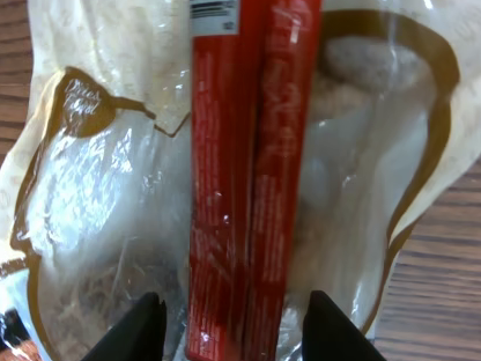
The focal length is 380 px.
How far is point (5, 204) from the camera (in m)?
0.14
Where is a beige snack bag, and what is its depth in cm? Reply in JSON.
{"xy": [438, 38], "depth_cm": 10.2}
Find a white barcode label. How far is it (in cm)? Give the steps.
Position in the image: (220, 13)
Edge pixels: (191, 3), (238, 3)
Size in pixels = 238 - 191 = 47 px
Actual size ≈ 1.1 cm
Distance from the camera = focal length * actual size / size in pixels = 380 * 1.1 / 47 = 8.9 cm
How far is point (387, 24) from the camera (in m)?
0.10
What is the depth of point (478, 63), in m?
0.10
